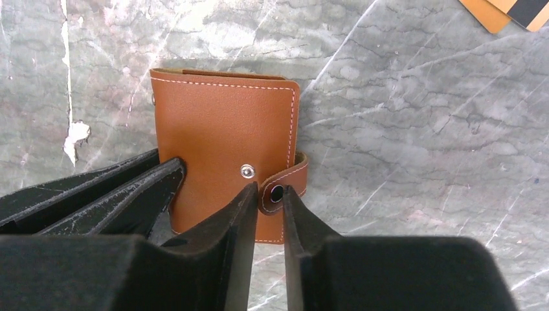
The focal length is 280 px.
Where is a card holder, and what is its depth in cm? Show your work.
Pixel: (227, 113)
Endpoints: (158, 151), (308, 162)
Span in the image = √((308 − 158)² + (162 − 151)²) = 150 px
Real span ≈ 8.5 cm
Depth = focal length × real span / span in the image = 280 × 8.5 / 150 = 15.9 cm
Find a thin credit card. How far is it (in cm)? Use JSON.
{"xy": [529, 15], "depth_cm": 13.3}
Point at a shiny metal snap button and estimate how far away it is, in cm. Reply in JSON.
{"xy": [246, 170], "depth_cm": 15.7}
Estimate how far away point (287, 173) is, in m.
0.15
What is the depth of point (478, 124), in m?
0.16
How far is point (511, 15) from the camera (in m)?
0.13
